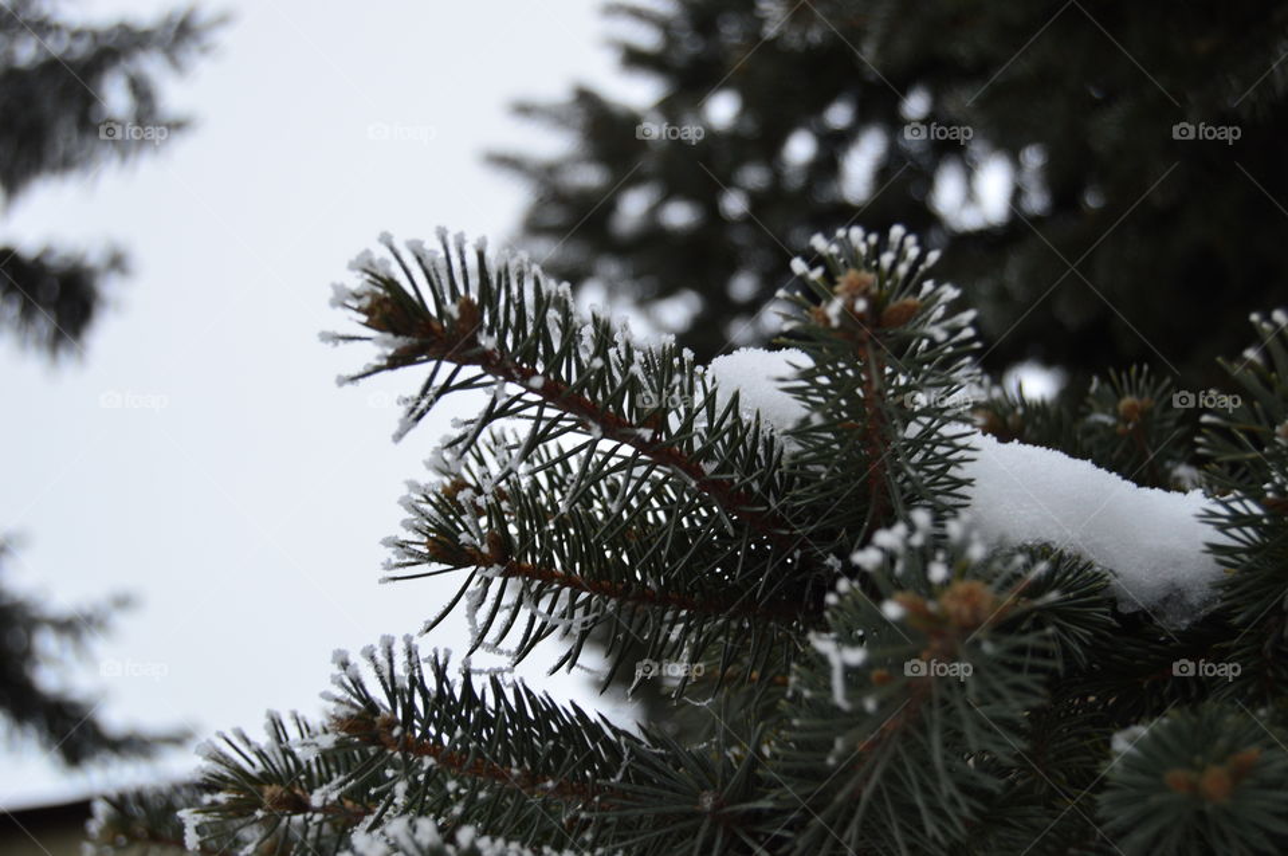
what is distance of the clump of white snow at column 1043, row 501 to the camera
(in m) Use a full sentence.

Along the camera's viewing axis, the clump of white snow at column 1043, row 501 is 0.406 metres out.

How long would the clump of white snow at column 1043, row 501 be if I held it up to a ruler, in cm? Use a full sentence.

Along its longest axis, the clump of white snow at column 1043, row 501 measures 17.0 centimetres.

